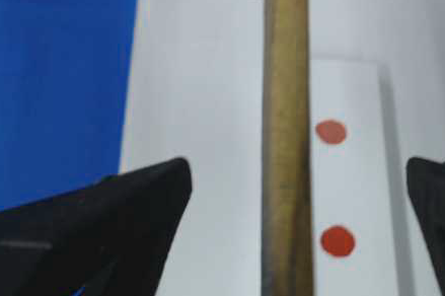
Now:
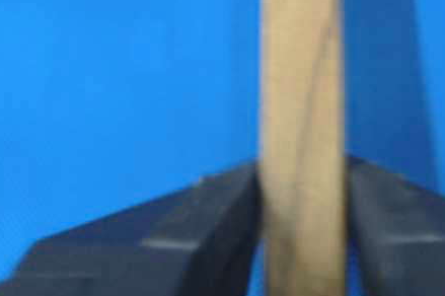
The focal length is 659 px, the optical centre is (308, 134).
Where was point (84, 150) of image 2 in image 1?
out of view
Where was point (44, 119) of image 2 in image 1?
out of view
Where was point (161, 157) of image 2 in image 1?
out of view
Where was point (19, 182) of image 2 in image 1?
out of view
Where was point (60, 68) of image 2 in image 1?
out of view
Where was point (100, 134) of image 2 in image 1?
out of view
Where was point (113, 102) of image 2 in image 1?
out of view
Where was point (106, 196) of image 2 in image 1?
out of view
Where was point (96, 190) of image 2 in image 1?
out of view
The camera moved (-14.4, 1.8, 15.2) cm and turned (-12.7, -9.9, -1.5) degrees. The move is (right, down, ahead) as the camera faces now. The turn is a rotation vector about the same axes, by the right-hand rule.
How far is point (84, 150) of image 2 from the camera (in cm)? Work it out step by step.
Same point in image 1: out of view, so can't triangulate
Depth ≈ 18.1 cm
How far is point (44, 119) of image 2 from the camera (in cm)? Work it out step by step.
Same point in image 1: out of view, so can't triangulate
Depth ≈ 18.4 cm
